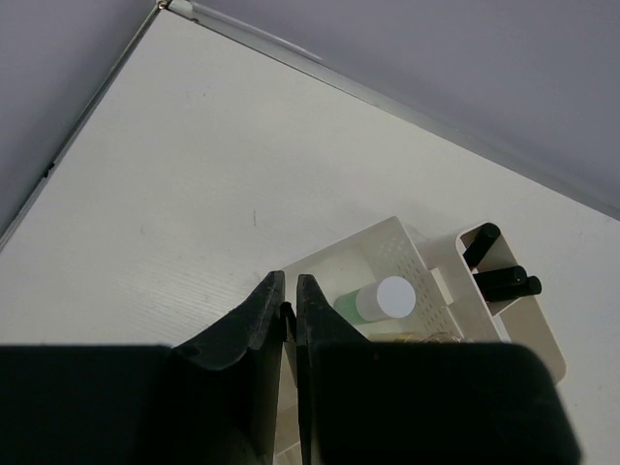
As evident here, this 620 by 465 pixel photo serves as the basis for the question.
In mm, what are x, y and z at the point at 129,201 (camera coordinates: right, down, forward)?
(-172, -36, 366)

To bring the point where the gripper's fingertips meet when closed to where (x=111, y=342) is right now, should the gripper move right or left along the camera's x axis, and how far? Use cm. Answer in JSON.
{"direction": "left", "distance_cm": 16.6}

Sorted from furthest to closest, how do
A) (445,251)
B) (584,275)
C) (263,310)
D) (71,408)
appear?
(584,275) → (445,251) → (263,310) → (71,408)

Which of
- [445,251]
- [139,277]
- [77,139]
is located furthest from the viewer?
[77,139]

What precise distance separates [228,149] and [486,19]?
279mm

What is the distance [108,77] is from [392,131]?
32.3 centimetres

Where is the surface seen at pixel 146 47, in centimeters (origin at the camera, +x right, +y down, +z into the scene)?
(-17.6, -21.0, 41.4)

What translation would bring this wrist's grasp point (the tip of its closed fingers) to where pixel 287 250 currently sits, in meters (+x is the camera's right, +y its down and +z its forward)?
(-0.014, -0.005, 0.235)

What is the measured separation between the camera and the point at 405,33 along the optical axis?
15.61 inches

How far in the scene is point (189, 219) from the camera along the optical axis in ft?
1.22

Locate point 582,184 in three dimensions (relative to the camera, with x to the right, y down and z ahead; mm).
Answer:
(365, -71, 494)

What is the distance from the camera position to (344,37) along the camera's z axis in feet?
1.42

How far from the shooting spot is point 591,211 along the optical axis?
47.6 cm

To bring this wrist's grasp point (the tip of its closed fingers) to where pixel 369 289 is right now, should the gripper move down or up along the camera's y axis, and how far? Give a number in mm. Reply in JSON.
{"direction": "down", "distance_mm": 21}

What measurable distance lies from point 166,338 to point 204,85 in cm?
27.0

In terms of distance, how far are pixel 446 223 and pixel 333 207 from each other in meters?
0.13

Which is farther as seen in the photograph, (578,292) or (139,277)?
(578,292)

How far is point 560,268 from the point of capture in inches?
17.46

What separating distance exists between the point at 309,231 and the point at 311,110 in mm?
144

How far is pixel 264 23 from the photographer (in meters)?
0.46

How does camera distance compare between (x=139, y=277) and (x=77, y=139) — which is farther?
(x=77, y=139)

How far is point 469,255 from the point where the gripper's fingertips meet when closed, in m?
0.19

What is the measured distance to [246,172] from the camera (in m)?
0.40

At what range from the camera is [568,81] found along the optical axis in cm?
37.6

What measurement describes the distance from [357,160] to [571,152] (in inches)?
10.56

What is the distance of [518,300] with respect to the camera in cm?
28.0

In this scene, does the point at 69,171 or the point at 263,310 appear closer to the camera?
the point at 263,310
